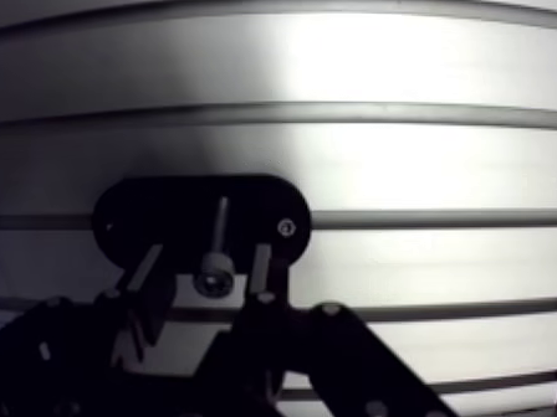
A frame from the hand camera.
From the camera, how far is the spot at (111, 27)?
A) 4 in
B) 8 in
Answer: B)
How distant is the spot at (400, 153) from the spot at (111, 27)?
A) 21 in
B) 11 in
C) 3 in
D) 6 in
Answer: D)
Between the spot at (490, 415) and the spot at (299, 72), what's closest to the camera?
A) the spot at (299, 72)
B) the spot at (490, 415)
Answer: A)
Please determine how far apart the spot at (490, 415) and the spot at (107, 8) are.
A) 8 in
B) 12 in
Answer: B)
What distance is the spot at (149, 121) from the camera at?
A) 37 in
B) 9 in
C) 77 in
D) 18 in
Answer: B)
Please tell me the depth of the spot at (303, 150) as seen from the camera.
A) 8 in
B) 16 in
C) 4 in
Answer: A)
How far does the spot at (400, 153) lie from the point of view of this shot?
A) 5 in
B) 13 in
C) 8 in
Answer: C)
Where along the depth axis is the spot at (107, 8), counting from the camera?
A) 8 in
B) 15 in
Answer: A)
